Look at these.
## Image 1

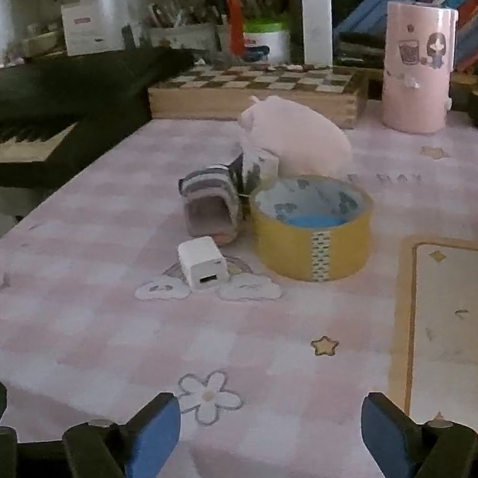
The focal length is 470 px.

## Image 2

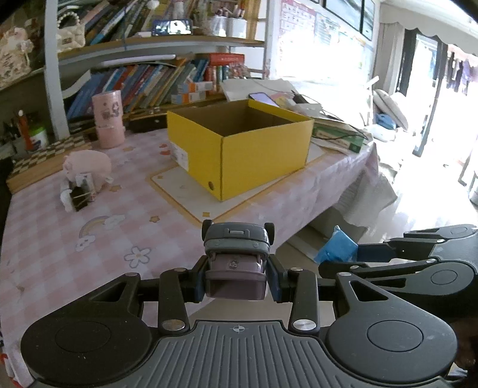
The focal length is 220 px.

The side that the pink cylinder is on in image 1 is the right.
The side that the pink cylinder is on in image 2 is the left.
